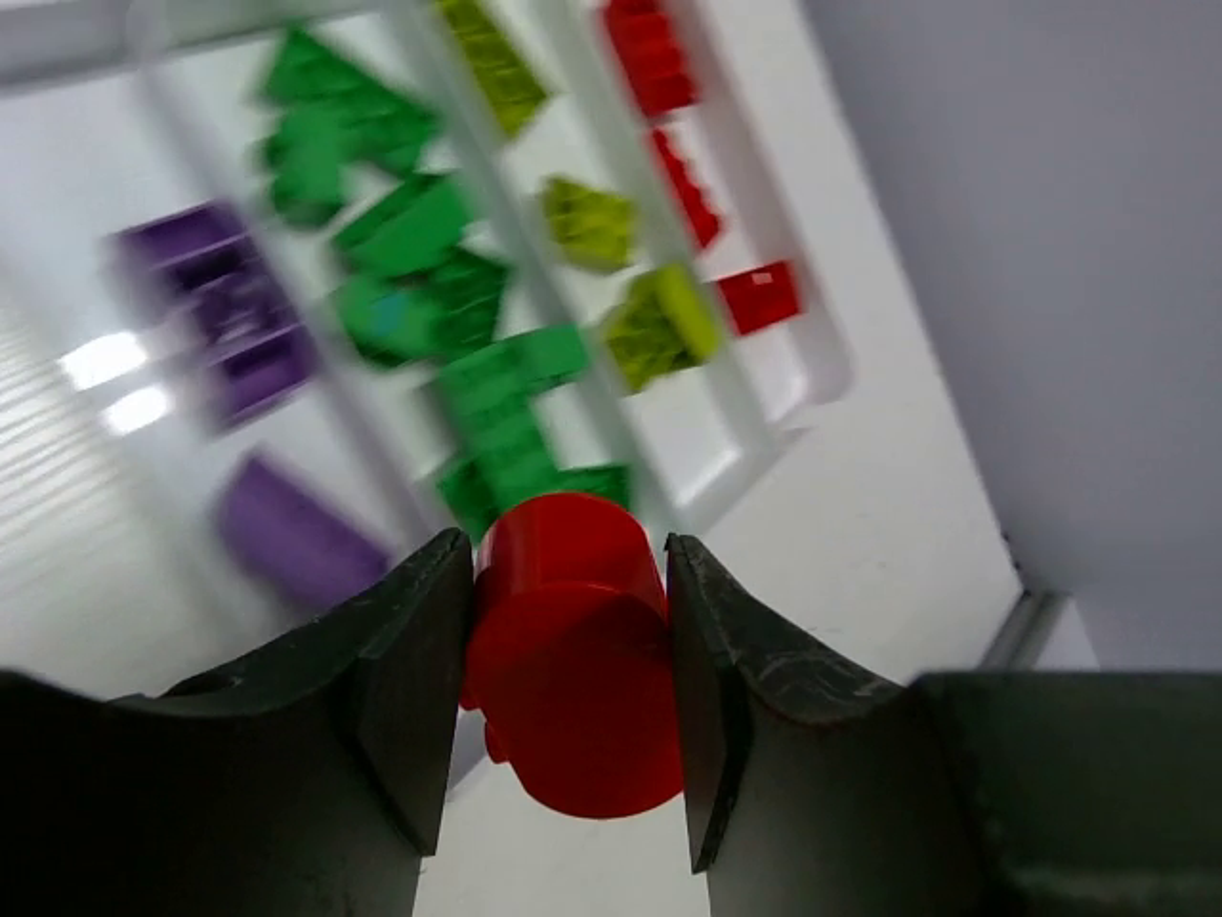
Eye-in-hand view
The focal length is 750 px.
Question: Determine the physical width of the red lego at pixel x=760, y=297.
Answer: 1.2 inches

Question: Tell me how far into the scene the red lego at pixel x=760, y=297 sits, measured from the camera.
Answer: 15.8 inches

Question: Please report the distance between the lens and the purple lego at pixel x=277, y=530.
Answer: 9.2 inches

